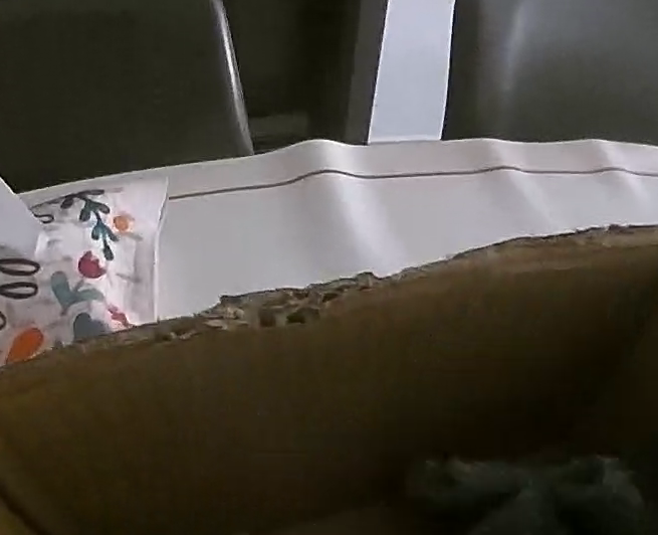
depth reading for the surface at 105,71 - 37 cm.
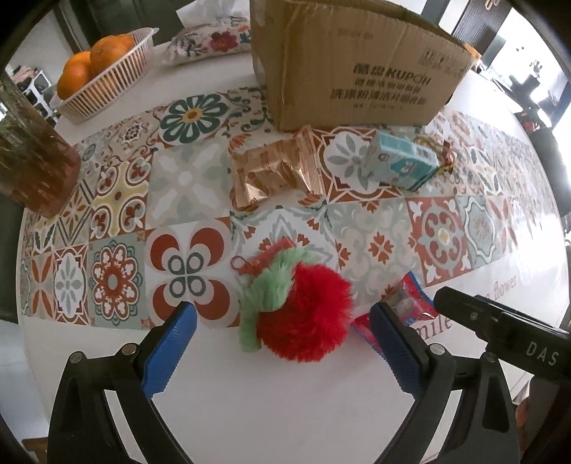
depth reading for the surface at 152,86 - 25 cm.
